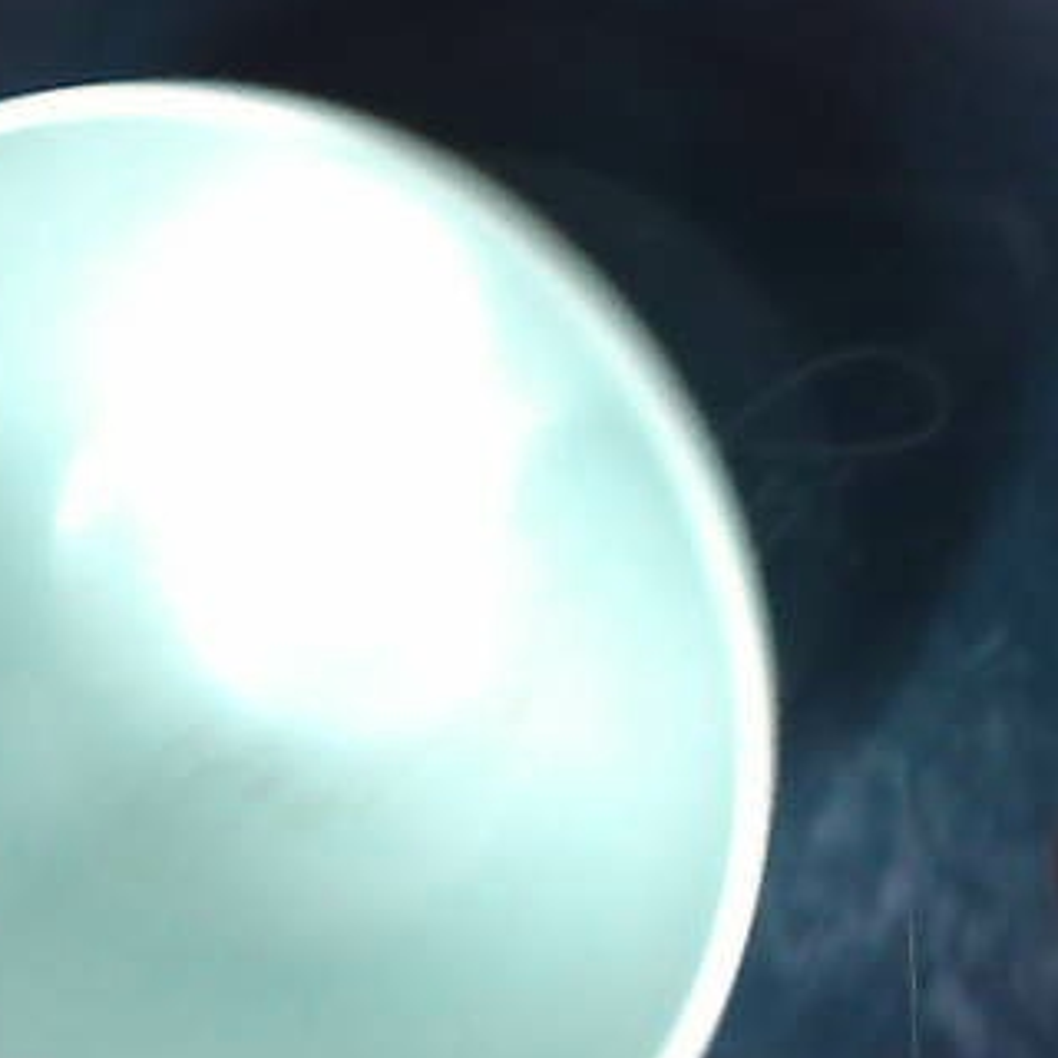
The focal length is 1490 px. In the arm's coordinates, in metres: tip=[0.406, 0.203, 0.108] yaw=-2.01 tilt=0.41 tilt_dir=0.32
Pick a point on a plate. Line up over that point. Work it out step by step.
Plate: pixel (216, 752)
Where the gripper would land: (650, 691)
Offset right in the image: about -0.062 m
Offset up in the image: about -0.015 m
Image right, in the arm's axes = (cos(yaw), sin(yaw)) = (cos(-2.01), sin(-2.01)) = (-0.425, -0.905)
Image up, in the arm's axes = (-sin(yaw), cos(yaw)) = (0.905, -0.425)
Move = offset right * image right + offset up * image up = -0.062 * (-0.425, -0.905) + (-0.015) * (0.905, -0.425) = (0.013, 0.062) m
New position = tip + move = (0.406, 0.203) + (0.013, 0.062) = (0.419, 0.265) m
Distance to move = sqrt(0.013^2 + 0.062^2) = 0.063 m
Already lined up (within 0.02 m)? 0.063 >= 0.02, so no
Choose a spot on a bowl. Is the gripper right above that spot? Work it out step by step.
Bowl: pixel (87, 689)
Where the gripper would land: (650, 691)
Offset right in the image: about -0.078 m
Offset up in the image: about -0.006 m
Image right, in the arm's axes = (cos(yaw), sin(yaw)) = (cos(-2.01), sin(-2.01)) = (-0.425, -0.905)
Image up, in the arm's axes = (-sin(yaw), cos(yaw)) = (0.905, -0.425)
Move = offset right * image right + offset up * image up = -0.078 * (-0.425, -0.905) + (-0.006) * (0.905, -0.425) = (0.028, 0.073) m
New position = tip + move = (0.406, 0.203) + (0.028, 0.073) = (0.434, 0.276) m
Distance to move = sqrt(0.028^2 + 0.073^2) = 0.078 m
Lined up (within 0.02 m)? 0.078 >= 0.02, so no
